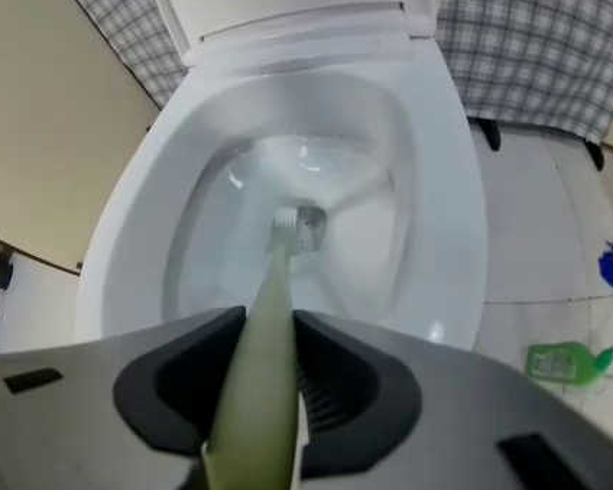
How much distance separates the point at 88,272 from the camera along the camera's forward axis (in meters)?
0.151

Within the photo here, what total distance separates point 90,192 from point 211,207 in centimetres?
73.7

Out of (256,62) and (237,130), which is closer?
(256,62)

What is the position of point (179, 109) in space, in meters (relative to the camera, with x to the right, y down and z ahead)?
(-0.166, -0.180, 0.222)

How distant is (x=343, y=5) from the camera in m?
0.170

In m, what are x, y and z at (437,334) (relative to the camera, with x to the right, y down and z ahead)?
(0.072, 0.051, 0.115)

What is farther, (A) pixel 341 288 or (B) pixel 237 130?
(A) pixel 341 288

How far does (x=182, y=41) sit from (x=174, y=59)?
0.512 metres

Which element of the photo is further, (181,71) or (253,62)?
(181,71)

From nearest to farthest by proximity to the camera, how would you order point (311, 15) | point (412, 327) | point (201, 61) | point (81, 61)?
1. point (412, 327)
2. point (311, 15)
3. point (201, 61)
4. point (81, 61)

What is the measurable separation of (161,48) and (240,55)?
2.092 feet

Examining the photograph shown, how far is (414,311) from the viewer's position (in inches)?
4.81

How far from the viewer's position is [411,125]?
0.527ft

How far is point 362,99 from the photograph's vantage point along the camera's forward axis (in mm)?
212

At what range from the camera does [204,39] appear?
0.718 ft

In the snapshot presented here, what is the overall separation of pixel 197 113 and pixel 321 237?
31.3cm

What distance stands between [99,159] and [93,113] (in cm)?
19.5

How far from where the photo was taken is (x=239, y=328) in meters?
0.104

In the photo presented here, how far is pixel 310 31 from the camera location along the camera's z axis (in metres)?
0.190

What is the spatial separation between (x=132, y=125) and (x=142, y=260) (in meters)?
0.952

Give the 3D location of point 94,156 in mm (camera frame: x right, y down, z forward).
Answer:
(-824, -315, 557)

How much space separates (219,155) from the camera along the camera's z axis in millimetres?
295

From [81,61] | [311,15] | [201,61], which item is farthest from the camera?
[81,61]
